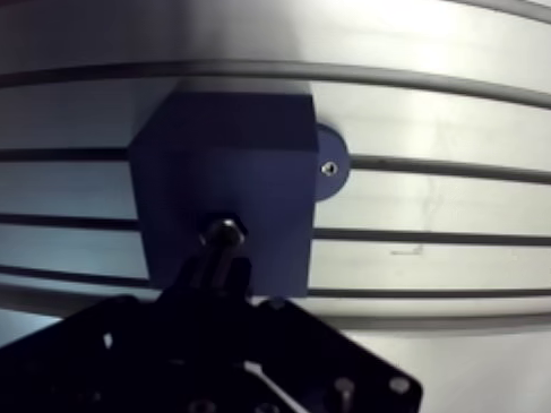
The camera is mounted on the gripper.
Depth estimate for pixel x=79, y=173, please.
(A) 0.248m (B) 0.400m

(A) 0.248m

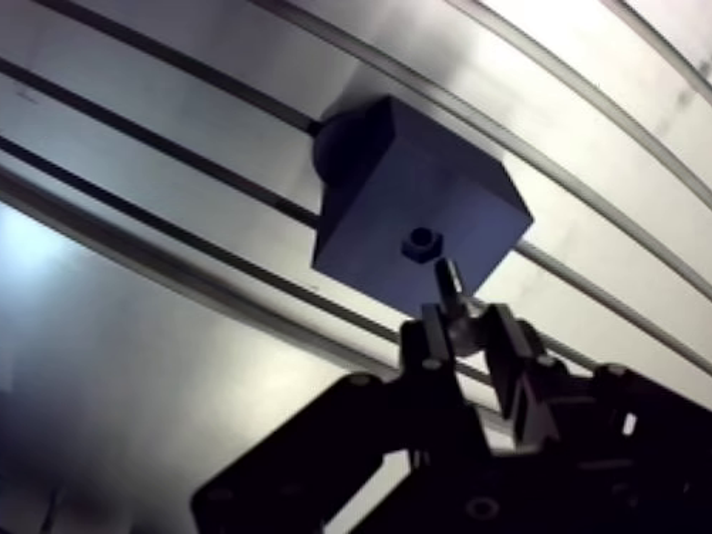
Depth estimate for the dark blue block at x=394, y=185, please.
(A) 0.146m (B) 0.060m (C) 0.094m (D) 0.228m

(D) 0.228m

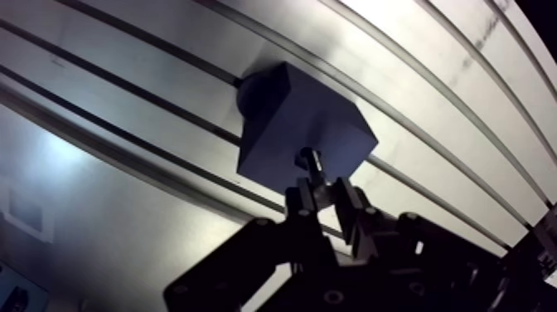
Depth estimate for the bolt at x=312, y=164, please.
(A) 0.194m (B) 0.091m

(A) 0.194m

